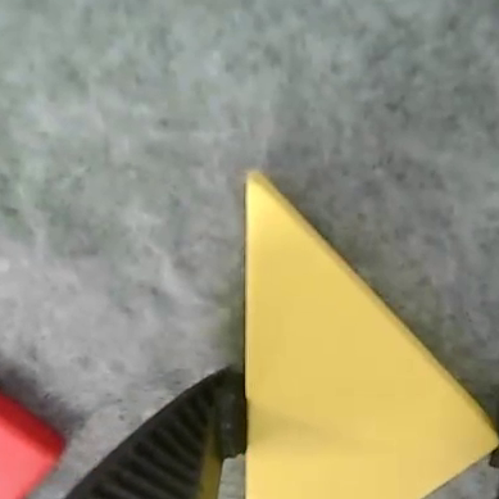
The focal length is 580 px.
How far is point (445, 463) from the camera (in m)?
0.112
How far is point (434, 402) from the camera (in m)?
0.107
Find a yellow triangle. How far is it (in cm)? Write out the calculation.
Location: (361, 425)
Opposite edges: (246, 388), (462, 388)
Size in pixels = 462 - 246 = 216 px
Real size: about 4.0 cm
Distance = focal length * real size / size in pixels = 580 * 4.0 / 216 = 10.7 cm
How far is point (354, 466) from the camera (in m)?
0.114
